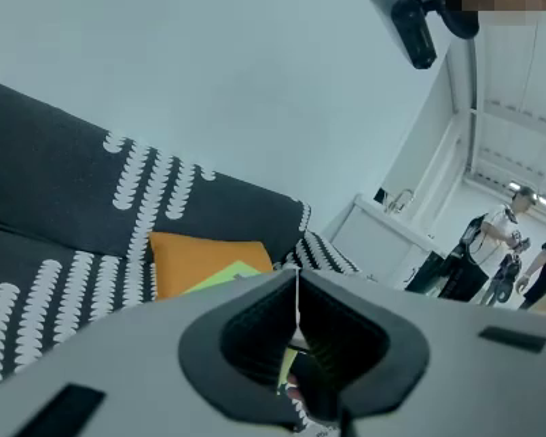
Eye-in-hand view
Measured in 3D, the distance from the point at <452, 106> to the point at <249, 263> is 125.6 inches.
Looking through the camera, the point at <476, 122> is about 76.4 inches away.
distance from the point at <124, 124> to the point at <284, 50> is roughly 20.8 inches
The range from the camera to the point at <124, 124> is 17.5 inches.
